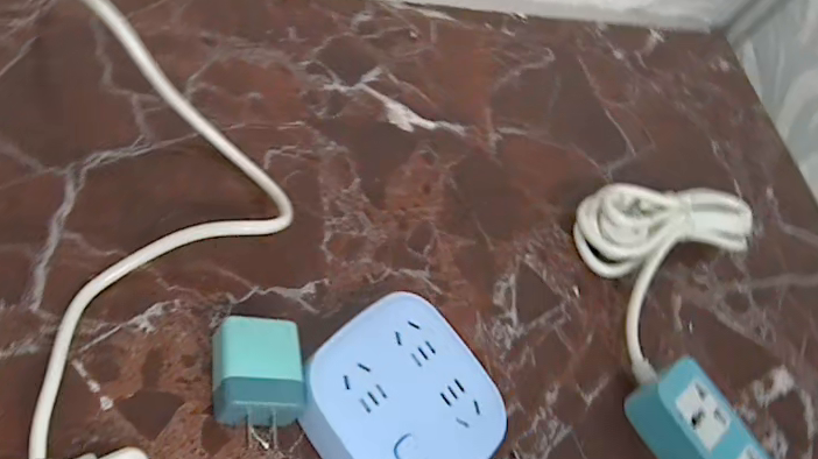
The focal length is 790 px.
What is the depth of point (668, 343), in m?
0.56
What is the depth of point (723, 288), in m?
0.61
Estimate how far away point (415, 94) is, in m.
0.56
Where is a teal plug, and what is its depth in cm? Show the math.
Location: (256, 346)
Edges: (213, 371), (303, 371)
Span in the image = 303 − 213 = 90 px
Actual span ≈ 4.4 cm
Depth = focal length × actual span ÷ span in the image = 790 × 4.4 ÷ 90 = 38.6 cm
